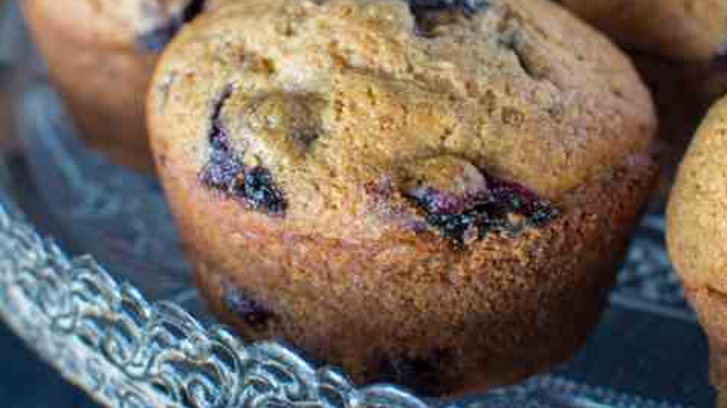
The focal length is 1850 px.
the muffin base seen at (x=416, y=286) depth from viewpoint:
9.7 inches.
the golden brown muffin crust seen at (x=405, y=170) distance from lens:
9.5 inches.
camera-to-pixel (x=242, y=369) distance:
9.2 inches.
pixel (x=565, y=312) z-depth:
10.4 inches.
